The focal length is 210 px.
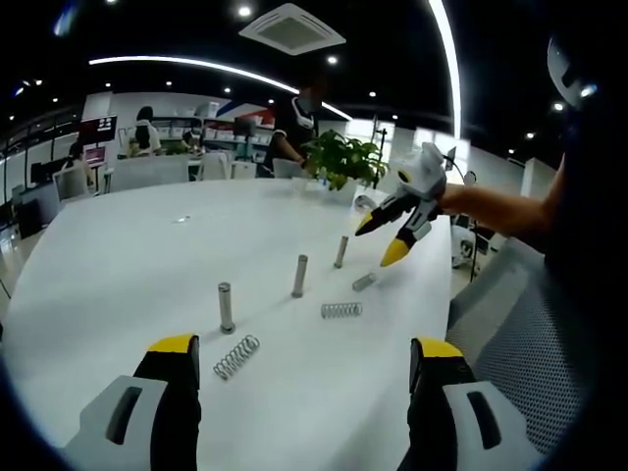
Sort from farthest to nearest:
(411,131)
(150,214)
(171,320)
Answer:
1. (411,131)
2. (150,214)
3. (171,320)

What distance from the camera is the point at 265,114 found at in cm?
436.5

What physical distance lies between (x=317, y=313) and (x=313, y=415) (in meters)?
0.133

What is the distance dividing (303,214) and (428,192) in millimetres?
436

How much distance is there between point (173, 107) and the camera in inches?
119.17

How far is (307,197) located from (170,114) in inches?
177.38

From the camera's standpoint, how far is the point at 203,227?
1.412 ft

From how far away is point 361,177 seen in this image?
0.831m

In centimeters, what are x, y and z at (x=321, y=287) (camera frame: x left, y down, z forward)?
(-1.7, 6.4, 30.2)

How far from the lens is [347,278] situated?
0.338 meters

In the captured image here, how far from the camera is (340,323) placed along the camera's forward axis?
0.236m

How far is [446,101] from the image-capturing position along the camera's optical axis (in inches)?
105.22

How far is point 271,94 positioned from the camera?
4.113 meters

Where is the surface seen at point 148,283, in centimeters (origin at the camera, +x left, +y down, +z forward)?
(22.5, 5.5, 22.1)

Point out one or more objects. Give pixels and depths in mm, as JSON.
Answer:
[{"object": "potted plant", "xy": [343, 158], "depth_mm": 788}]

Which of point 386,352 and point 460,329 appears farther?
point 460,329

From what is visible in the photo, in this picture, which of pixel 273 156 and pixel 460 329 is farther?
pixel 273 156

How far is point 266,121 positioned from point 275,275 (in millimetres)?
5285
